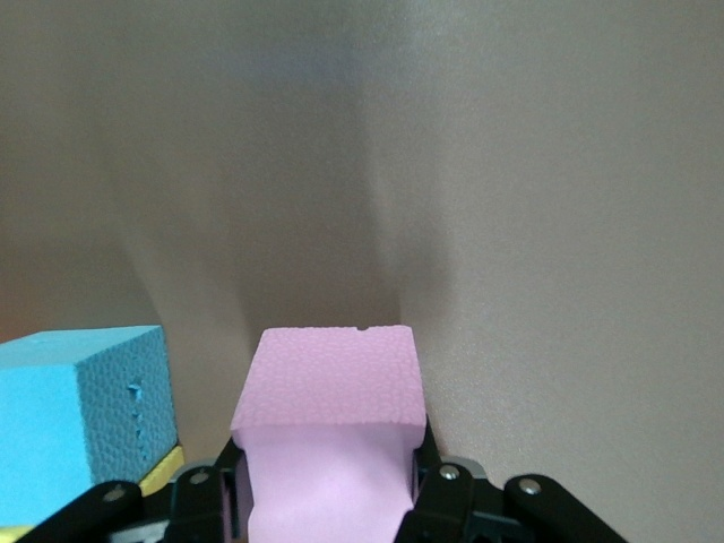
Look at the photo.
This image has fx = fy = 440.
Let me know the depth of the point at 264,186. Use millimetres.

196

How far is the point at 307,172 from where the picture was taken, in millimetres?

194

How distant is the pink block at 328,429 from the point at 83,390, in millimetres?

90

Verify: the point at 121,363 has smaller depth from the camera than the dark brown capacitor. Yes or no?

Can't see any dark brown capacitor

